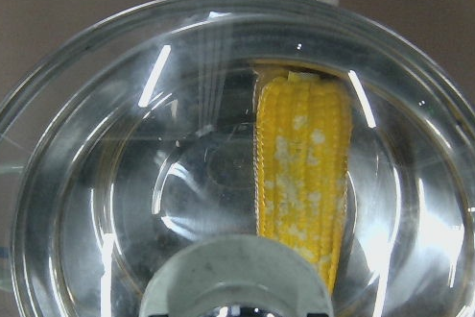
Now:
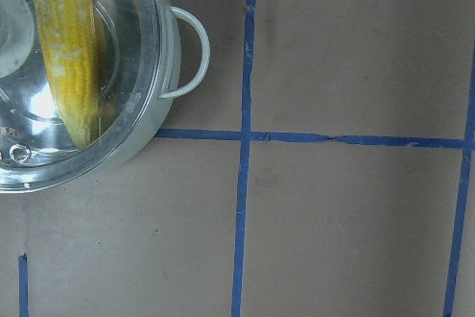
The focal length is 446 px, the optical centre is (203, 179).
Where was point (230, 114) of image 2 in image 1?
hidden
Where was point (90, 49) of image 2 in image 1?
[338, 251]
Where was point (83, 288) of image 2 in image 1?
out of view
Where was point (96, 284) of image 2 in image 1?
out of view
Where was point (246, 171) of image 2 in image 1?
out of view
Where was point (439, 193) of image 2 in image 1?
out of view
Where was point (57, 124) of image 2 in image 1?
hidden
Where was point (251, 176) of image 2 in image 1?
out of view
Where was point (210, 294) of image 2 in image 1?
out of view
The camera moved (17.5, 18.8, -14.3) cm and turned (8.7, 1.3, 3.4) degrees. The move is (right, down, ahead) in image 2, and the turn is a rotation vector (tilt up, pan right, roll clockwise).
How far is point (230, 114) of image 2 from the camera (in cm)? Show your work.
Same point in image 1: hidden, so can't triangulate
Depth by eye ≈ 47.5 cm
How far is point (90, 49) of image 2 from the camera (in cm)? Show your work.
Same point in image 1: (338, 251)
Lens distortion: small
Corrected for the turn = (338, 251) rotated by (-8.7, -1.3, -3.4) degrees = (338, 314)
Shift in y = 314 - 49 = 265 px
Pixels from centre = 314 - 179 = 135 px
Depth = (focal length * move down - pixels from centre * move ahead) / shift = (446 * 18.8 - 135 * (-14.3)) / 265 = (8384.8 - (-1930.5)) / 265 = 10315.3 / 265 = 38.9 cm
